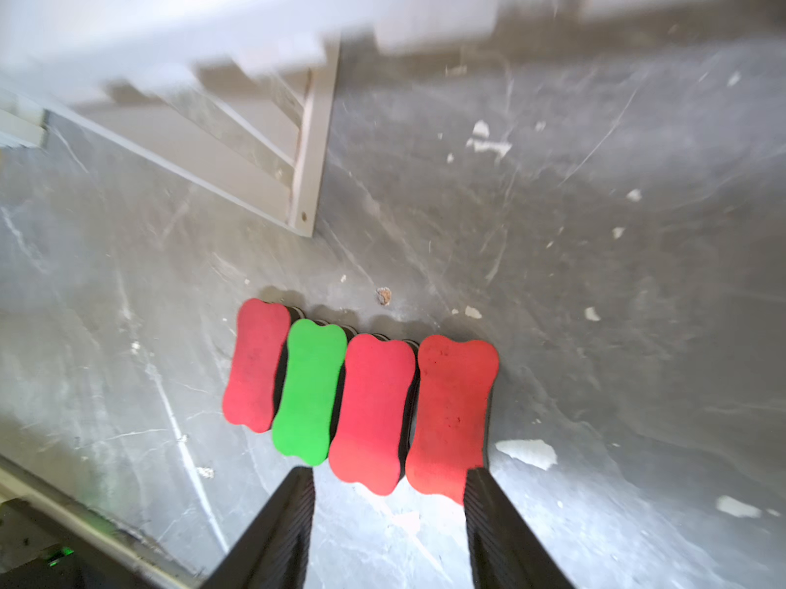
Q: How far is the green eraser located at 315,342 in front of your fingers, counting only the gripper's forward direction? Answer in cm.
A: The forward offset of the green eraser located at 315,342 from the gripper's fingertips along the gripper's axis is 8.6 cm.
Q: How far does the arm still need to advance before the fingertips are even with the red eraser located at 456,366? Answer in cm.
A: Projected onto the approach axis, the distance from the fingertips to the red eraser located at 456,366 comes to 5.9 cm.
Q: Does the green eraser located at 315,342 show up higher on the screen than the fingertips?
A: Yes.
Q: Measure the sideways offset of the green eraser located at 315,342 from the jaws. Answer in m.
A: The lateral move that lines the hand up with the green eraser located at 315,342 is 0.037 m left.
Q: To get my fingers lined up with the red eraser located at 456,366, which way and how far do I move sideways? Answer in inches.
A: In the left-right direction, the red eraser located at 456,366 is displaced from the claw by 1.3 in right.
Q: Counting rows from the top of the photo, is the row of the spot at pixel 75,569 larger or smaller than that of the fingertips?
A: The row number is larger for the spot at pixel 75,569.
